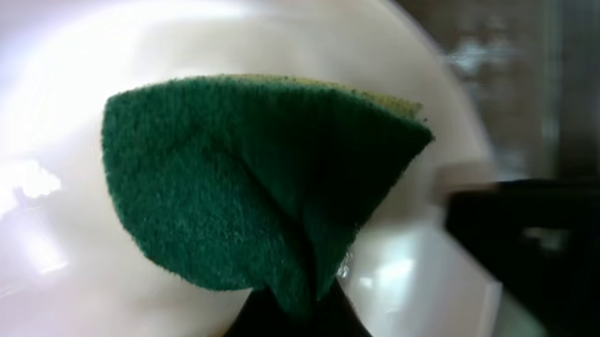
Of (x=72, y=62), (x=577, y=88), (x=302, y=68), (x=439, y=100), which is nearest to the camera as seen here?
(x=72, y=62)

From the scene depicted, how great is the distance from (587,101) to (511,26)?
6.3cm

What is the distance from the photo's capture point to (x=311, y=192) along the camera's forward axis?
3.17 inches

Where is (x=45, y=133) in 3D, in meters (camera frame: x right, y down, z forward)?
(-0.064, -0.009, 0.077)

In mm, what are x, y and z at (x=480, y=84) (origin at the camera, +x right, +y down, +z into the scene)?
(75, -35, 127)

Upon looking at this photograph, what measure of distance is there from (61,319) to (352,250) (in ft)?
0.29

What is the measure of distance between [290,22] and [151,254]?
78 millimetres

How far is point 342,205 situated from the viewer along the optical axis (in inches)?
3.24

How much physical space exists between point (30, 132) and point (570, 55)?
0.691ft

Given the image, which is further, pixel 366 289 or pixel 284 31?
pixel 366 289

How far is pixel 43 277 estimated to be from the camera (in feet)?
0.26

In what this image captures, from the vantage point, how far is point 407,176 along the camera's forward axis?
4.41 inches

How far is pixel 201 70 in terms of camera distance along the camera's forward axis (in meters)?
0.09

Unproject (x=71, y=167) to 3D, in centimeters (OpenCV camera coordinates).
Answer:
(-6.0, 0.0, 8.0)

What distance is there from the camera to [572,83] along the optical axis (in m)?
0.15

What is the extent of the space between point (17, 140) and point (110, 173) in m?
0.02

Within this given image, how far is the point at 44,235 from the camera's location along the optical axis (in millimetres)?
79

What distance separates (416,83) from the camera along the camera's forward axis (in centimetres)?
11.5

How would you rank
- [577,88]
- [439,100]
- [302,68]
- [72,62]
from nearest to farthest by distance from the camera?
[72,62], [302,68], [439,100], [577,88]

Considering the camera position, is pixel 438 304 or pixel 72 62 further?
pixel 438 304

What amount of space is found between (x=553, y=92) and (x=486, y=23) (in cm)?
5.1

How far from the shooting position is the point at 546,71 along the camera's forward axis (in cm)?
14.0

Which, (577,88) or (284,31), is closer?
(284,31)
